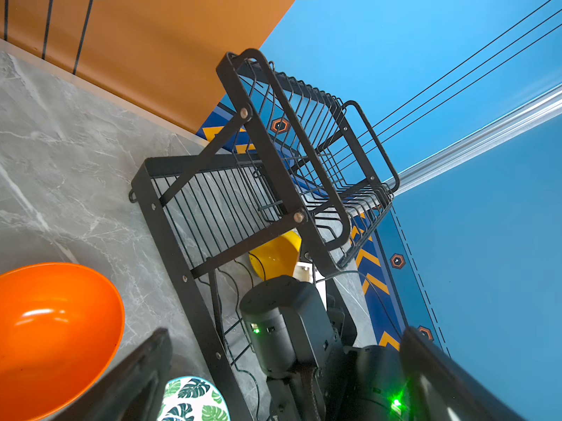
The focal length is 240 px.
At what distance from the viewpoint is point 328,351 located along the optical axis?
0.201 metres

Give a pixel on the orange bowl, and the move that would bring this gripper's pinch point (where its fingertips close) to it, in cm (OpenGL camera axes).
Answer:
(32, 335), offset (-23.4, -6.0, -13.3)

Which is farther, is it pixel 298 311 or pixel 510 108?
pixel 510 108

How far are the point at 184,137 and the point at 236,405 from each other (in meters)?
0.423

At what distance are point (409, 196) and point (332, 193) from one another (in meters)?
0.691

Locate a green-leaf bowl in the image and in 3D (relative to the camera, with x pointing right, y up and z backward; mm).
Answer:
(193, 401), at (-101, -207, -279)

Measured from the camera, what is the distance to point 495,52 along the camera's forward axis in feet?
1.451

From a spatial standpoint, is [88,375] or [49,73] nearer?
[88,375]

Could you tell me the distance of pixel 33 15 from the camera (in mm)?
317

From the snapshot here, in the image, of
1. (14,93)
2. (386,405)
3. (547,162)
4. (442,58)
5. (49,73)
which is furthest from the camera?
(547,162)

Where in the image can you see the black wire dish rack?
(178, 233)

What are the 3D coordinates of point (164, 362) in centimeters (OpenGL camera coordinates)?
(-4.2, -5.2, -8.8)

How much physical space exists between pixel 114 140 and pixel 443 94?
2.127 feet

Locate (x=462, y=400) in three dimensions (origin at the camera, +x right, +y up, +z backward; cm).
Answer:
(5.2, -5.1, -6.6)

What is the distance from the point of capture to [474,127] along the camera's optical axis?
2.015 feet

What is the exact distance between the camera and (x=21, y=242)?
0.839 ft

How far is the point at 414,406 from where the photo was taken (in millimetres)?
90

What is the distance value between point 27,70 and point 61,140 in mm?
102

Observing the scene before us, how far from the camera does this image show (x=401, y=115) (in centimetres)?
55.1

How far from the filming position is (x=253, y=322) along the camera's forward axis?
0.195 m
